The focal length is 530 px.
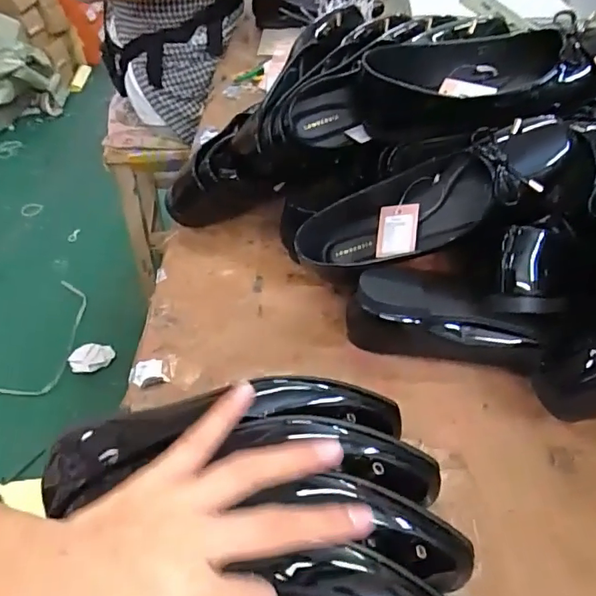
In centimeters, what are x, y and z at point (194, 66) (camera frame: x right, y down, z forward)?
(-19.9, -44.4, 101.4)

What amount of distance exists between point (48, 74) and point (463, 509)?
2419mm

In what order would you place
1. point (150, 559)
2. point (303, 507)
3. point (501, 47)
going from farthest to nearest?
point (501, 47) > point (303, 507) > point (150, 559)

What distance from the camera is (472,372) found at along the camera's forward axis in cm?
47.2

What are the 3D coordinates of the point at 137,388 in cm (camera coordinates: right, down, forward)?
(-14.1, 7.9, 46.5)

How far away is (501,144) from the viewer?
450 millimetres

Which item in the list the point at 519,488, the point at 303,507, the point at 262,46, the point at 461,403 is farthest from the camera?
the point at 262,46

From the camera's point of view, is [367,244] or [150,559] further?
[367,244]

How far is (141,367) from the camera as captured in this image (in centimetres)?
48.3

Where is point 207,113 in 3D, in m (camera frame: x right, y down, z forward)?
(-0.149, -0.304, 0.871)

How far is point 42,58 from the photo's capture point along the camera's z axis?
227.2 cm

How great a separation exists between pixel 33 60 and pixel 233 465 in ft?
8.226

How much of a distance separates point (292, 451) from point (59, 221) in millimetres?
1754

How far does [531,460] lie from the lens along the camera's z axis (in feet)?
1.370

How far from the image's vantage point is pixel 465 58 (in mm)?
506

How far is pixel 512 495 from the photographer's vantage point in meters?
0.397

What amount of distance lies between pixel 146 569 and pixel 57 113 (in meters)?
2.444

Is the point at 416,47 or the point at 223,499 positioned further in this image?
the point at 416,47

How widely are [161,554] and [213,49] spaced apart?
1007 millimetres

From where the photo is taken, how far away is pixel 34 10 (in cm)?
235.9

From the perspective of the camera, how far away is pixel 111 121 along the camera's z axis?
117.0cm

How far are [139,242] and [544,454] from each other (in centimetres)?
108.3

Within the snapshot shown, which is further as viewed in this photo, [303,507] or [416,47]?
[416,47]
